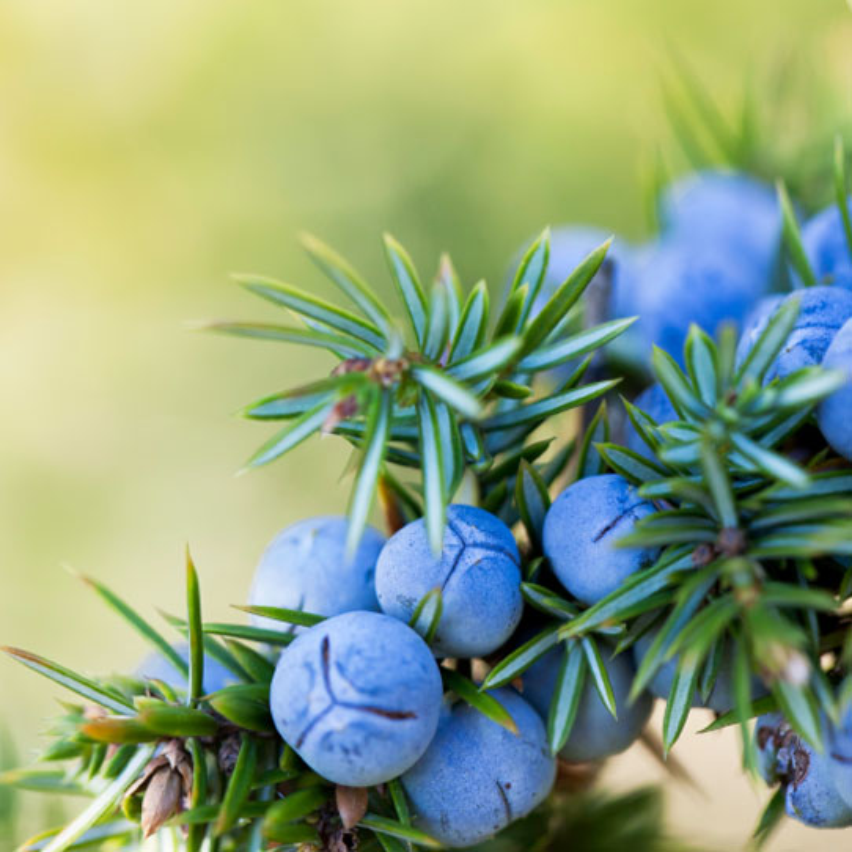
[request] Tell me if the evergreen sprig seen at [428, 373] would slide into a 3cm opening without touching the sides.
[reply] Yes.
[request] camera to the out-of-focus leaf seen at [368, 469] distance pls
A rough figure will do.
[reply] 6cm.
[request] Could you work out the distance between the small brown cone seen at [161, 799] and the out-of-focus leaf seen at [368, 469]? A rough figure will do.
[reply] 2cm.
